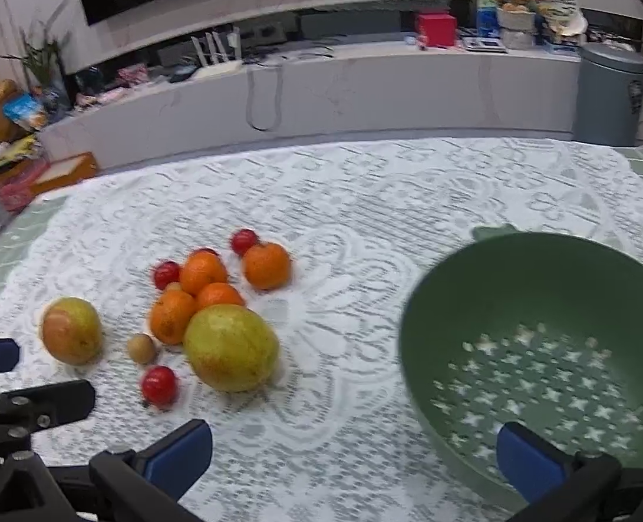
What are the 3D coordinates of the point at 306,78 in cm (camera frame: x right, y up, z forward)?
(-6.5, 68.5, 156.0)

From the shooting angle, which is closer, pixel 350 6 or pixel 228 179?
pixel 228 179

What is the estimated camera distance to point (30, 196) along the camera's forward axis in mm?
1821

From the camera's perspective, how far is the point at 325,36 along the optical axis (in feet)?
5.688

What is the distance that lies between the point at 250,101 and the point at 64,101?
107.5 cm

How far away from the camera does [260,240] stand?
46.6cm

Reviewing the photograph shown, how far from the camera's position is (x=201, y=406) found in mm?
317

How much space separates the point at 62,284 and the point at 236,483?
0.374m

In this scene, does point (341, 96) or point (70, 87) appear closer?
point (341, 96)

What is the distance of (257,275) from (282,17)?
5.438ft

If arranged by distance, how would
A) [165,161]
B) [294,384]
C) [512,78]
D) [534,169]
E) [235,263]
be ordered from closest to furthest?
[294,384], [235,263], [534,169], [512,78], [165,161]

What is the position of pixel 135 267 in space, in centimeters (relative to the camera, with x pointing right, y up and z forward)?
(-21.5, -0.3, 48.0)

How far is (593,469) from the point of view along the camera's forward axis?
0.071 meters

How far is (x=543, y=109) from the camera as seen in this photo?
146.3 centimetres

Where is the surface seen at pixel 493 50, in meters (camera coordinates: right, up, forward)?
(0.609, 0.797, 1.417)

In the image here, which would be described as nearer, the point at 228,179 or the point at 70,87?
the point at 228,179

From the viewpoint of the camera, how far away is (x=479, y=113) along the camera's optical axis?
5.046ft

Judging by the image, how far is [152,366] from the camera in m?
0.328

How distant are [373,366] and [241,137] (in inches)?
62.37

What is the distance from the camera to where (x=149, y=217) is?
0.569 metres

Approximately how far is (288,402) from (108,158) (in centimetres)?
194.6

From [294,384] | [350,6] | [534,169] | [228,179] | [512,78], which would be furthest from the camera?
[350,6]

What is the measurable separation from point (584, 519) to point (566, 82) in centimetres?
172.5
